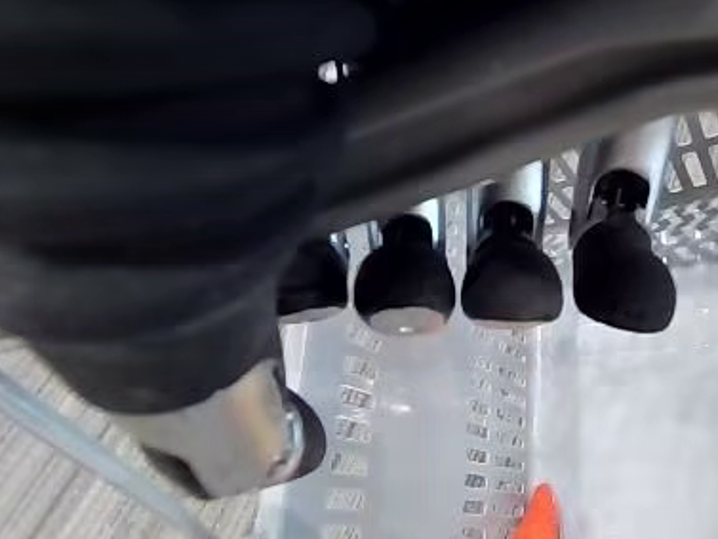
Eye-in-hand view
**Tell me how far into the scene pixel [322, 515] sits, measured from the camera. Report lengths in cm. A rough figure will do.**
20

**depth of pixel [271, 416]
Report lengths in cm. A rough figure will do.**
8

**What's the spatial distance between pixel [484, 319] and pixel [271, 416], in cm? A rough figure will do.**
5

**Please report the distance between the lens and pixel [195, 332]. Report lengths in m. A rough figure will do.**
0.06

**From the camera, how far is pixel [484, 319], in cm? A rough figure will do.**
11

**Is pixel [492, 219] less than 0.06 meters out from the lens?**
no

